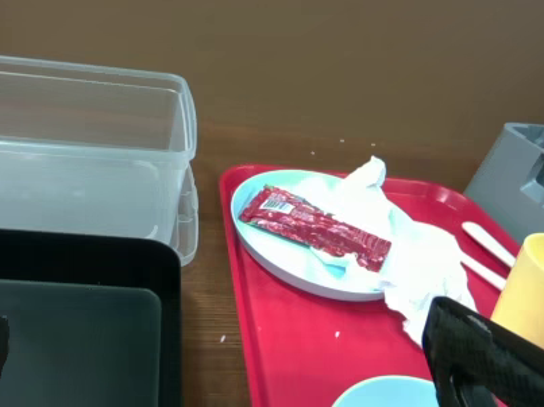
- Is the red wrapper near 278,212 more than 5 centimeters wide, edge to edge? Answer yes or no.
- No
